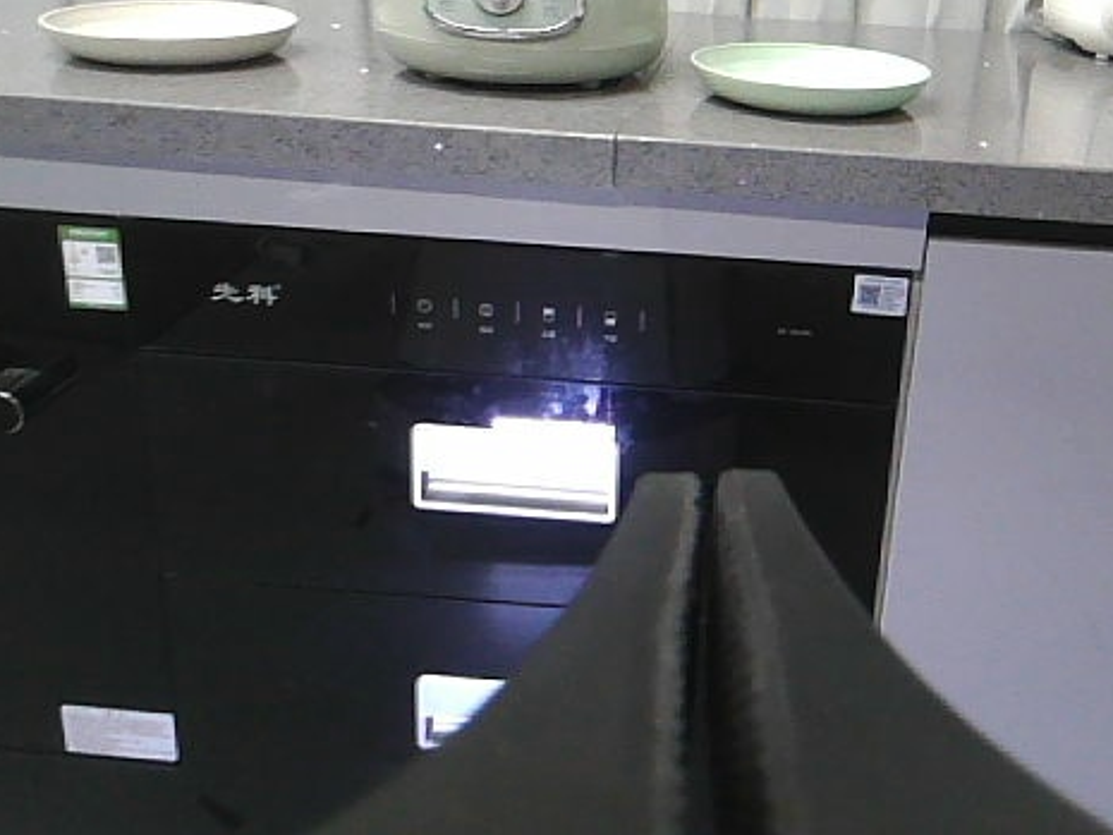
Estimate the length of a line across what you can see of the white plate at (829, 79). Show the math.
Real size ≈ 17.2 cm
Edge pixels: (701, 70), (920, 87)
Size in pixels = √((920 - 701)² + (87 - 70)²) = 220 px
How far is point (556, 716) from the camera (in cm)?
7.4
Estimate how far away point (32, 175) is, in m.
0.877
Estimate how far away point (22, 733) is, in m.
1.060
